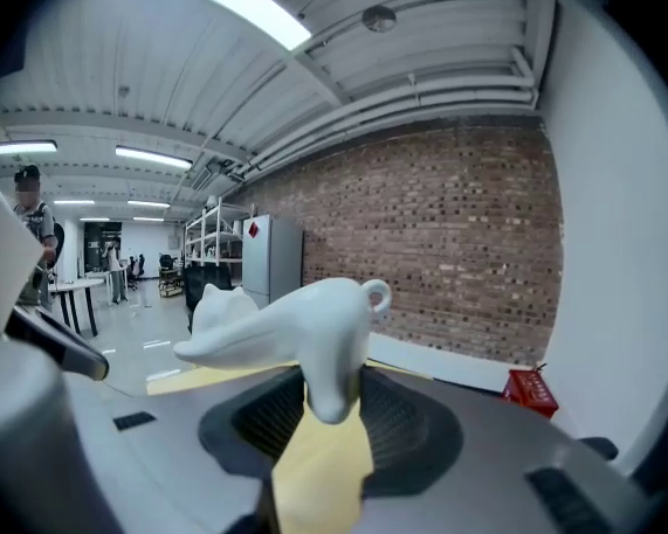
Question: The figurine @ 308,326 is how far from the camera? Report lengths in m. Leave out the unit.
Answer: 0.10

